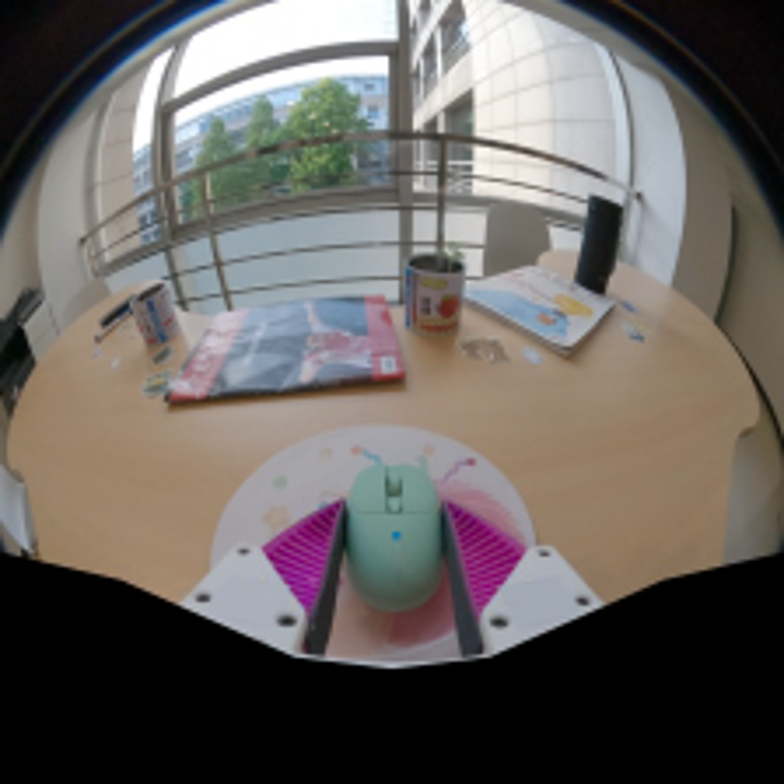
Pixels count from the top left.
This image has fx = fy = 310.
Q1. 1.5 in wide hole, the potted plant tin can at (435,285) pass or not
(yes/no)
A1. No

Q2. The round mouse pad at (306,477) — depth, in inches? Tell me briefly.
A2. Approximately 8.9 in.

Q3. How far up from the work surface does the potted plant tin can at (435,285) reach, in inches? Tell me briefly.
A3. I'd say 3.3 in.

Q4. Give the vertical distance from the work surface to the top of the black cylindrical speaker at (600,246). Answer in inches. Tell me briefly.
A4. Its top is 7.6 in up.

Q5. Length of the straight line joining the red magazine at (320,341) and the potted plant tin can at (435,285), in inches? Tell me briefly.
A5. Looks like 6.0 in.

